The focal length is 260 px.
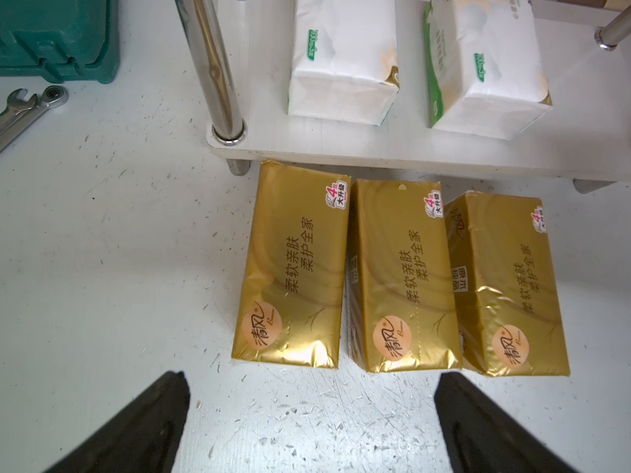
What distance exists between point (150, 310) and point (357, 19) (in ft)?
1.002

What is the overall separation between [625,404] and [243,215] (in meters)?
0.475

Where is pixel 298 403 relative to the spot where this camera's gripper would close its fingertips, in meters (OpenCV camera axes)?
(-0.015, 0.101, 0.160)

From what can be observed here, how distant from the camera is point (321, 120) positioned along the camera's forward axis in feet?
0.832

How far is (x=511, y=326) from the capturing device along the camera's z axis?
0.227 m

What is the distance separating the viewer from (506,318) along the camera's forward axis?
228mm

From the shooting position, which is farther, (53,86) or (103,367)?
(53,86)

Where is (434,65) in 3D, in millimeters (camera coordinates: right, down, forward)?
(120, -161, 266)

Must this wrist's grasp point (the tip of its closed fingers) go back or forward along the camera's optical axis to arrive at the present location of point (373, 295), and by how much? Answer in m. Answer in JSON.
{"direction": "forward", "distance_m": 0.124}

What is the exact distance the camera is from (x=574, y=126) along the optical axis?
0.980 ft

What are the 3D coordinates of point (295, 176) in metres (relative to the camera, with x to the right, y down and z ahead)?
(-0.017, -0.049, 0.228)

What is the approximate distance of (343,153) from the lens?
0.249 m

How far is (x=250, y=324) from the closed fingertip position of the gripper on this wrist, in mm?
113

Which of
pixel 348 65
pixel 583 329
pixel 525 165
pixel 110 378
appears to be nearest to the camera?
pixel 348 65

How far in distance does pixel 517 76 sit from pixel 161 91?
366 millimetres

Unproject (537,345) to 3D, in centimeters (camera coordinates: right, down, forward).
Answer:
(18.9, 8.7, 22.6)

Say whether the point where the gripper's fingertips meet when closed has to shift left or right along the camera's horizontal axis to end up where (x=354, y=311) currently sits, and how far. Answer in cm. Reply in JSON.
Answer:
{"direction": "right", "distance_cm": 3.6}

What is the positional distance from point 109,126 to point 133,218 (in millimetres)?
107

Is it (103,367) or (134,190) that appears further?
(134,190)

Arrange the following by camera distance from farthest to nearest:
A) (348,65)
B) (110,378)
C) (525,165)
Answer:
1. (525,165)
2. (110,378)
3. (348,65)

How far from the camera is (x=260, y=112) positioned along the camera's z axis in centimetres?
24.7

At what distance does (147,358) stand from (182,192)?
0.515 ft

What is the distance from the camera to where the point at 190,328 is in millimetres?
256

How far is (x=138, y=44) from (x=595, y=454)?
677 millimetres

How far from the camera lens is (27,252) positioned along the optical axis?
25.0 cm

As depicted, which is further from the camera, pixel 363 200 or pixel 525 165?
pixel 525 165

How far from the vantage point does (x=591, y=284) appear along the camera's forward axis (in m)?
0.332
